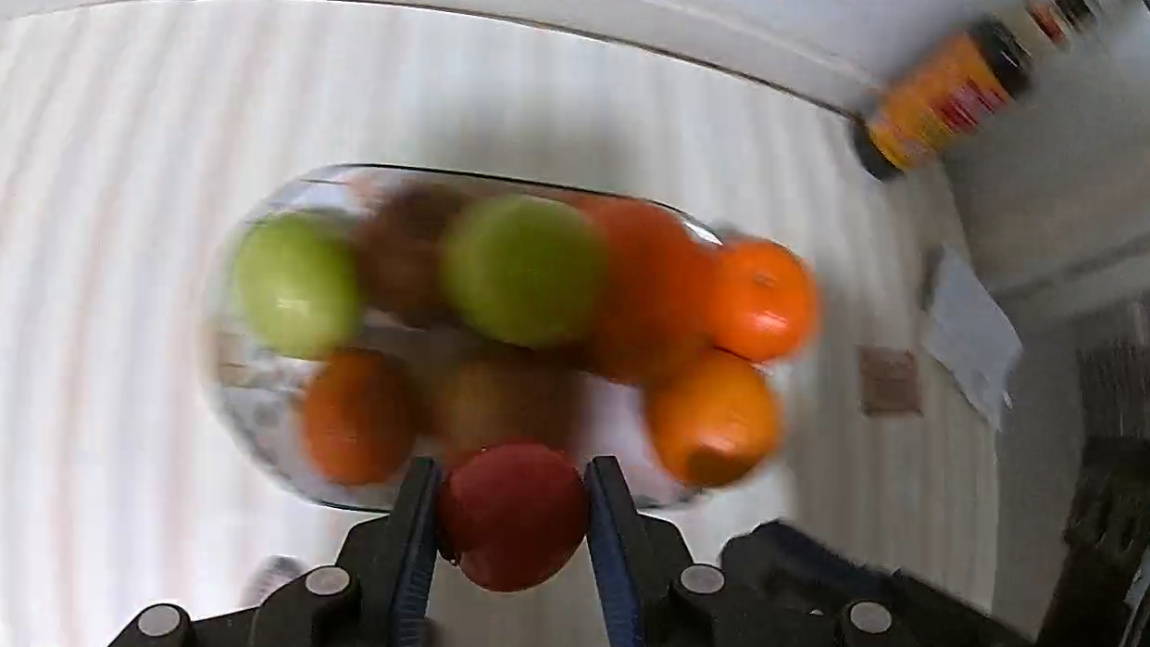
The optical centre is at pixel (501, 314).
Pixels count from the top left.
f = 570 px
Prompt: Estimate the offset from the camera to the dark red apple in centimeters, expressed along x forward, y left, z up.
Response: (10.4, -0.1, -3.5)

